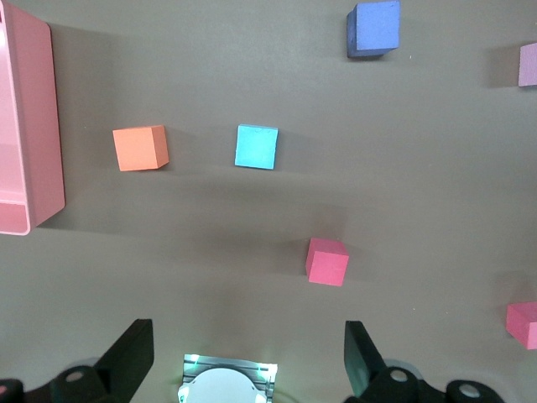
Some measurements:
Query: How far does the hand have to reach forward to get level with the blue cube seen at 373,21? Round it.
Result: That'd be 30 cm.
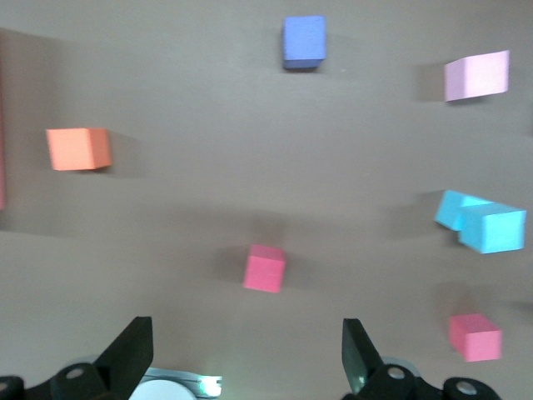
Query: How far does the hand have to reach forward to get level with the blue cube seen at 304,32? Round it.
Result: That'd be 33 cm.
